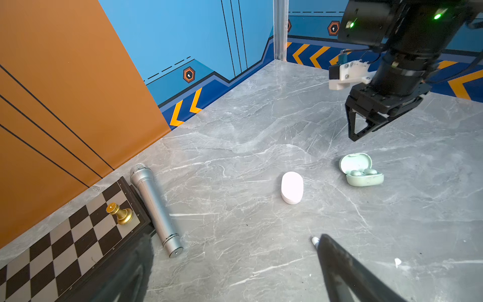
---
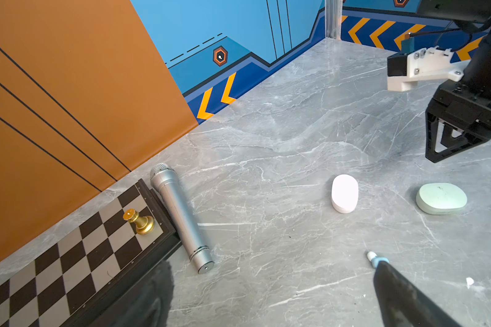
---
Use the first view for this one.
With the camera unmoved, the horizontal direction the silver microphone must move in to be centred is right.
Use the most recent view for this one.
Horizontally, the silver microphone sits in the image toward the left.
